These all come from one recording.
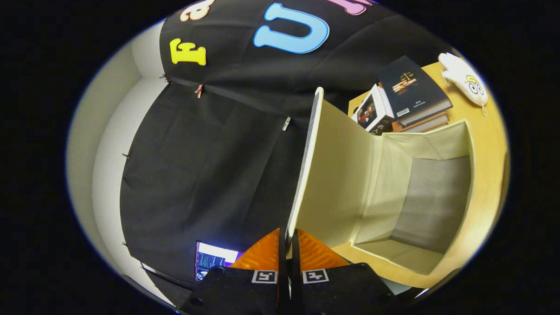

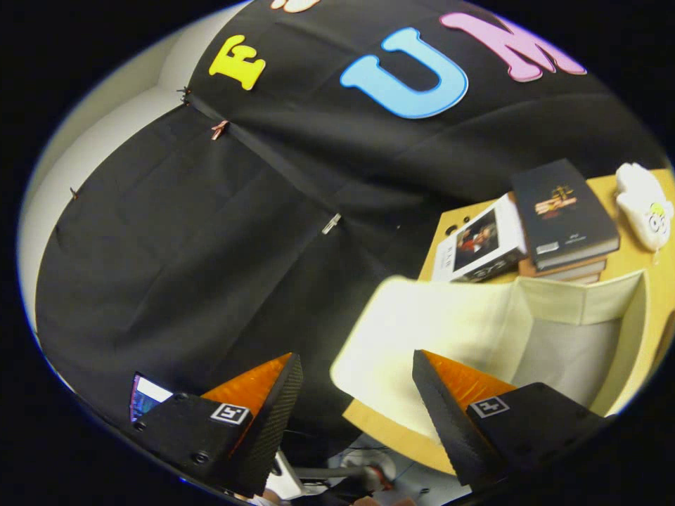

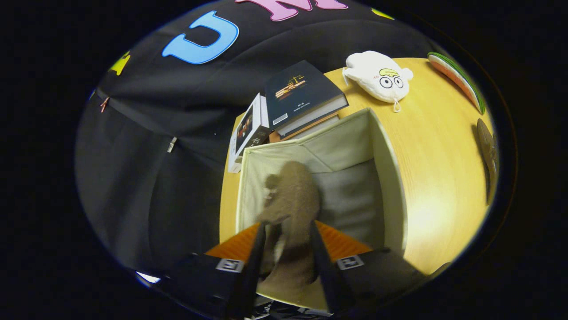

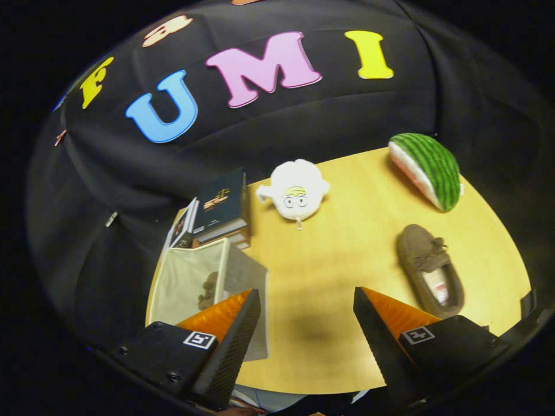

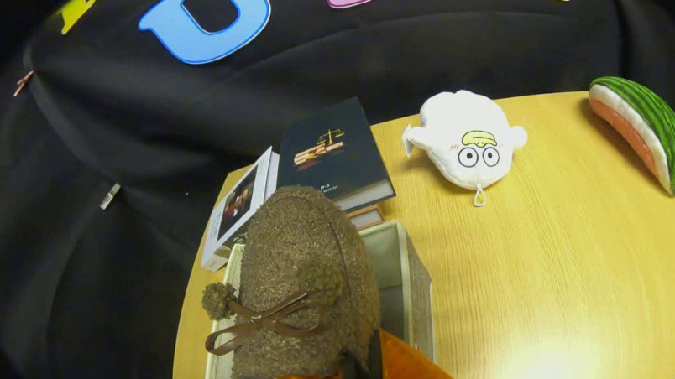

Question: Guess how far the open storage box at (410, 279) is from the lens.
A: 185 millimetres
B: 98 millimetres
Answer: A

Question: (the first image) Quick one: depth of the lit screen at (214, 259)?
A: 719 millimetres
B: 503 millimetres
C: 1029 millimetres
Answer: A

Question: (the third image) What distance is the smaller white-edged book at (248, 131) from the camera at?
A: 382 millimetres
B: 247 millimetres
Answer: A

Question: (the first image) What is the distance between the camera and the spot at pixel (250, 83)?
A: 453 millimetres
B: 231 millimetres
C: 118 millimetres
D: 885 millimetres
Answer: D

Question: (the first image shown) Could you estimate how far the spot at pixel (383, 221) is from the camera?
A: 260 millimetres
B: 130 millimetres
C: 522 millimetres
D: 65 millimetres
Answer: A

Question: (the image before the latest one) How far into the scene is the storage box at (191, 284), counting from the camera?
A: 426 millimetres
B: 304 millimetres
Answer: A

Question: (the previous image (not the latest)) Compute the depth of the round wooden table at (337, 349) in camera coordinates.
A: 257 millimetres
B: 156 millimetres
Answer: A

